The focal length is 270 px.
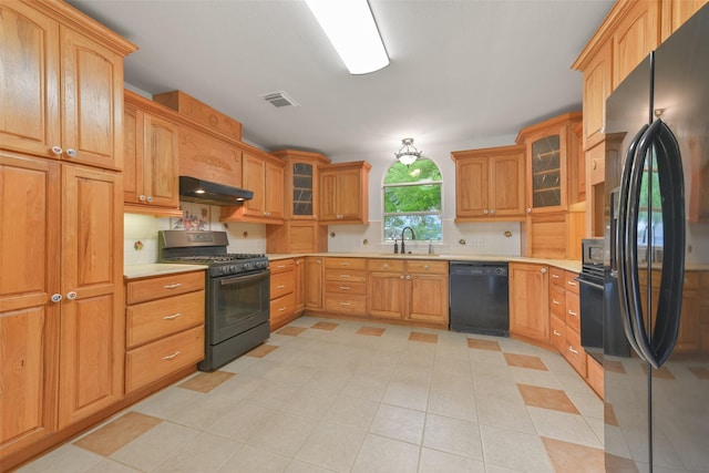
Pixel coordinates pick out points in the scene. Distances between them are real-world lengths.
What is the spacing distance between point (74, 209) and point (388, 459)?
6.89 feet

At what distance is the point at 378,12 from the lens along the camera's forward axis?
167 centimetres

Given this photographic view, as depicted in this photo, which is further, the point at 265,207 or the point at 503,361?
the point at 265,207

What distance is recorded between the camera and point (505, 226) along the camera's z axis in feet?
12.0

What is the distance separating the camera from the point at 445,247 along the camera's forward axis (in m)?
3.94

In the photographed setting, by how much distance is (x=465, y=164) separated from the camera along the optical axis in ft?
11.7

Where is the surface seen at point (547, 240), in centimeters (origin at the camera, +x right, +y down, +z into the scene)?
(219, 5, 311)

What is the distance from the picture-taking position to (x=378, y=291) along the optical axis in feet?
11.6

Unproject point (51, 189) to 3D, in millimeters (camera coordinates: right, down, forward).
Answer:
(-1551, -238, 1404)

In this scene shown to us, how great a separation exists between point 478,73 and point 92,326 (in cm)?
320

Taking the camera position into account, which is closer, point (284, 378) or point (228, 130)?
point (284, 378)

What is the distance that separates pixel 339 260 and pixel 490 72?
2590 millimetres

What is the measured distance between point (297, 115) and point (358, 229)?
1.96 metres

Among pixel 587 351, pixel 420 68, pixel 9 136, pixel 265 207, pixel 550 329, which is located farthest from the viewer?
pixel 265 207

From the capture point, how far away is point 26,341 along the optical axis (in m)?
1.31

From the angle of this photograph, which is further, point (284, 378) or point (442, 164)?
point (442, 164)

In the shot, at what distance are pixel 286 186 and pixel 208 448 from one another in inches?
125

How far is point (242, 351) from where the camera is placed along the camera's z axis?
99.3 inches

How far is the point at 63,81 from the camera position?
145 cm

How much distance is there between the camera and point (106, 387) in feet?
5.34

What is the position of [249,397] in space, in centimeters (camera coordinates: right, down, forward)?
(-72, 111, 189)

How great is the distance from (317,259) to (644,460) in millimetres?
3318

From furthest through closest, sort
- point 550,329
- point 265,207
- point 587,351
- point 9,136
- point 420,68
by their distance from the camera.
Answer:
point 265,207, point 550,329, point 420,68, point 587,351, point 9,136
